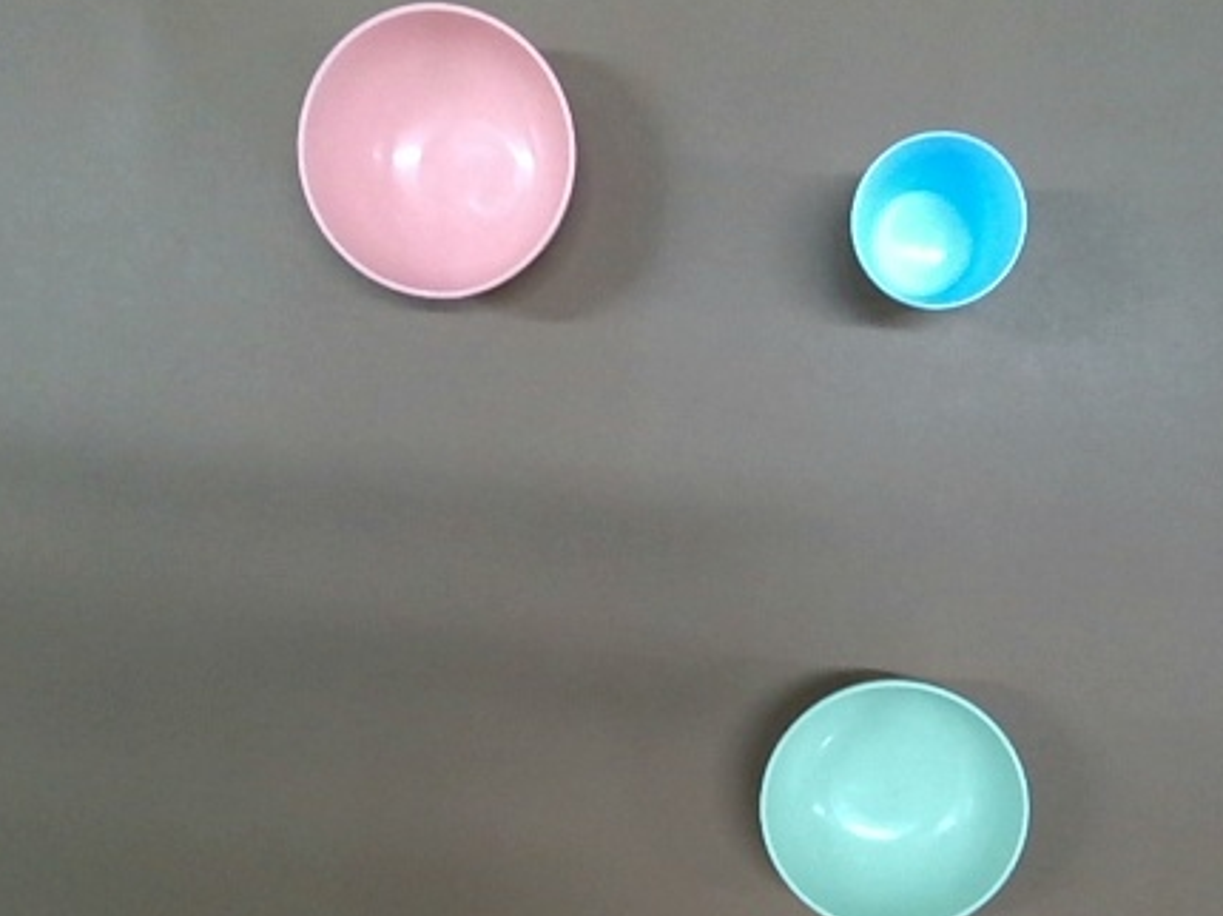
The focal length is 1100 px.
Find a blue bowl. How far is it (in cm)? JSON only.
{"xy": [942, 203], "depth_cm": 54.2}
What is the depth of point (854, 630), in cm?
59.2
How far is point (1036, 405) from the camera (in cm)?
56.7
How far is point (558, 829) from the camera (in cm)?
62.0
